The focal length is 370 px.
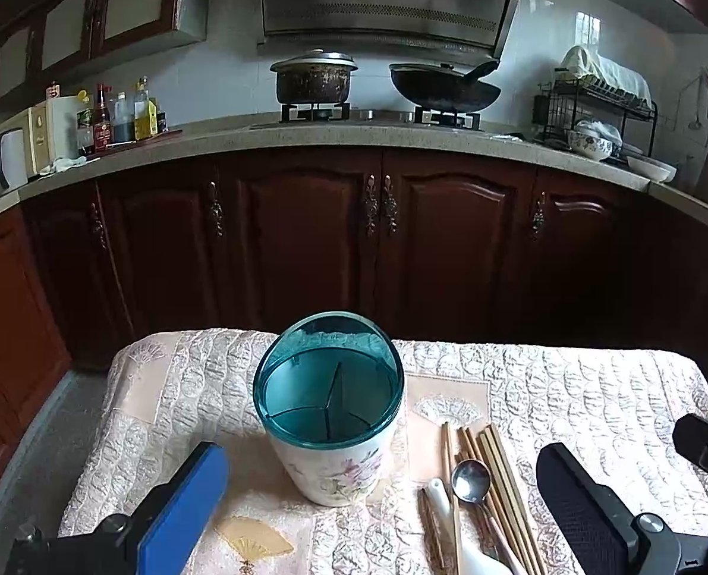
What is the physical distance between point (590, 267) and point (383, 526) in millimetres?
1007

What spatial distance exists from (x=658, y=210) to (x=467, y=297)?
2.142 feet

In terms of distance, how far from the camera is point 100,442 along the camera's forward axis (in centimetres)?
32.8

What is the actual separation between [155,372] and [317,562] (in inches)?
11.75

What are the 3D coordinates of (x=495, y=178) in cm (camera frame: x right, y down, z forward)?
(35.1, -28.7, 85.2)

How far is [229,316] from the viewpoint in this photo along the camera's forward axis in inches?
41.27

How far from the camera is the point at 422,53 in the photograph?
116.6 cm

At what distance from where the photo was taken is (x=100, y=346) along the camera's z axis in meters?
1.103

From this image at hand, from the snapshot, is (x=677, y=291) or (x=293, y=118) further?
(x=293, y=118)

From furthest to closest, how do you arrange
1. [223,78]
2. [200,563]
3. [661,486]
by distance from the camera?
[223,78], [661,486], [200,563]

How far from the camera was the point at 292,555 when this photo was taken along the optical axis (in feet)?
0.812

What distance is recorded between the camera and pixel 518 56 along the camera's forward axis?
3.713 ft

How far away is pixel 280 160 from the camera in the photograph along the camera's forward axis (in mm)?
843

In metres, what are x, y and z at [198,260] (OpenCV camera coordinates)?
(-0.435, -0.085, 0.962)

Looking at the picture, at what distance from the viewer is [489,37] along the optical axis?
3.469ft

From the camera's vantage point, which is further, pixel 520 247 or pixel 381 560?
pixel 520 247

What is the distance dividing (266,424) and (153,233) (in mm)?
878

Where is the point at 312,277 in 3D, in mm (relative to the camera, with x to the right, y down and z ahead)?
(-113, -27, 993)

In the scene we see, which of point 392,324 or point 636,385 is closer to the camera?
point 636,385

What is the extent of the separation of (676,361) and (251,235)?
3.183 ft

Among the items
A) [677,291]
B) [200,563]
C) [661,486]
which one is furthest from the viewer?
[677,291]

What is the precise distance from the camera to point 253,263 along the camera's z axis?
38.19 inches

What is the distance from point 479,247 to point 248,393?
749 millimetres
